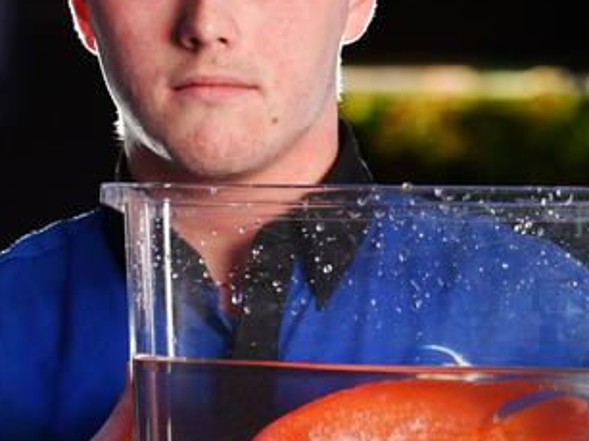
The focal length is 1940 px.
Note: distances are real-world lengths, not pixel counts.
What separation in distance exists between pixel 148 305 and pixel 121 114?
31 cm

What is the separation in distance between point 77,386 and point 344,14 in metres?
0.31

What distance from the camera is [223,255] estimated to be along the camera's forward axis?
1010 mm

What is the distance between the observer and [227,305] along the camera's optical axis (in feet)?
3.29

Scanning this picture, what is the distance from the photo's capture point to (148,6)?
1.23m

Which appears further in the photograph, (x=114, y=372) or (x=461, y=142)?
(x=461, y=142)

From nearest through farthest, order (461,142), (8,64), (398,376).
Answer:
(398,376) → (8,64) → (461,142)

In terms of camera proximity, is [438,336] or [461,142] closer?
[438,336]

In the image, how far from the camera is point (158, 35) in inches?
48.1

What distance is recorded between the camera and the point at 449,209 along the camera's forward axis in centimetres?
102

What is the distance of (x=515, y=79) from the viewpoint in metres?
13.1

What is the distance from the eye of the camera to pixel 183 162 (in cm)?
124

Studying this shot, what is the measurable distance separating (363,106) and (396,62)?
1.18 m

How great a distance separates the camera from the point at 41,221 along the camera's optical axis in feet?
38.0

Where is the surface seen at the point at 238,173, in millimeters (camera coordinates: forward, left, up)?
(1253, 36, 30)

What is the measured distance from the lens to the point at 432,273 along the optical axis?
1.02 m

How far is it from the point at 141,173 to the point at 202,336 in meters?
0.34

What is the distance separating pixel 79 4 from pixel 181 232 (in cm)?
40

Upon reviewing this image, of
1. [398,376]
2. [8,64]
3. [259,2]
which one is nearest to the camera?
[398,376]

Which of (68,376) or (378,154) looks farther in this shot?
(378,154)

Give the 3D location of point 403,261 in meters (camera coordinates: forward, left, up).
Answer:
(1.02, -0.06, -0.02)

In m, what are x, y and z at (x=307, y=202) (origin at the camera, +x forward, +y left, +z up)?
(1.01, -0.01, 0.01)

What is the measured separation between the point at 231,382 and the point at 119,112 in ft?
1.20
